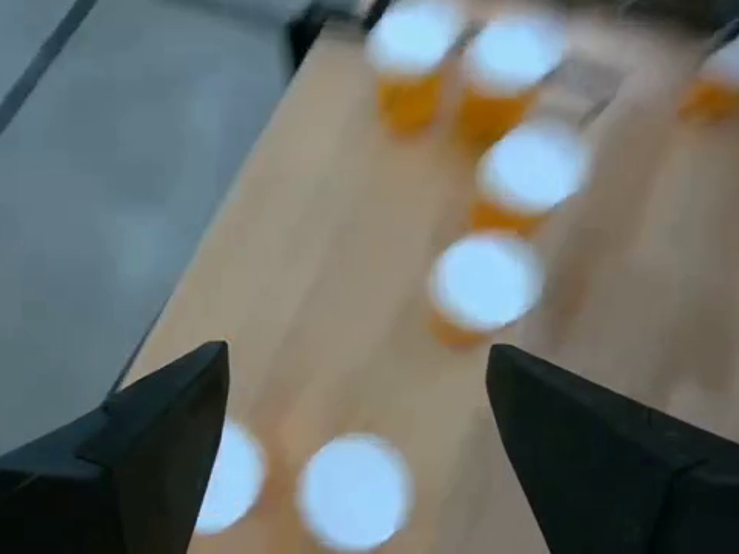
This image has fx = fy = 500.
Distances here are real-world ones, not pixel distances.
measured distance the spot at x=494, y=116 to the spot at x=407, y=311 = 12.0 centimeters
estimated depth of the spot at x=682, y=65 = 49.2 centimeters
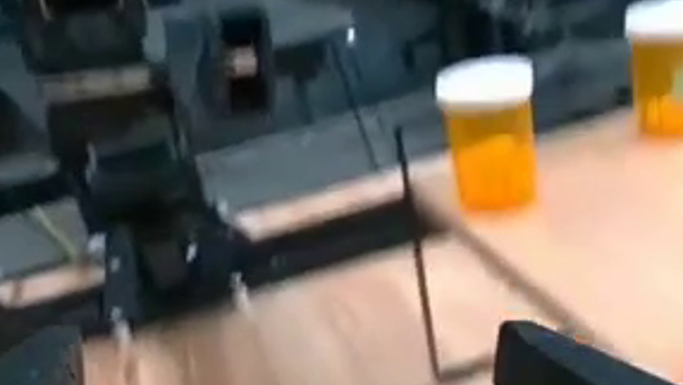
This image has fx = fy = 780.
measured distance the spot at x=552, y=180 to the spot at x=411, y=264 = 26.5 centimeters
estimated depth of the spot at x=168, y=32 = 38.9 centimeters
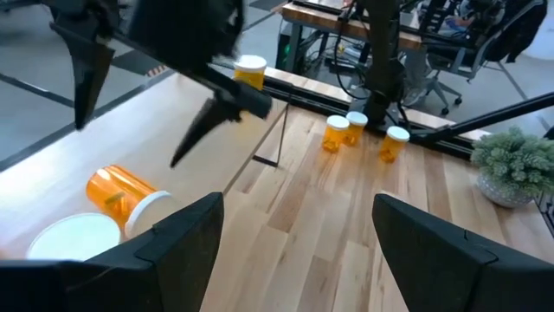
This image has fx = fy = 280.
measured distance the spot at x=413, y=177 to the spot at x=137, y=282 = 59.9 centimeters
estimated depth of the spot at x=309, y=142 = 60.7 centimeters
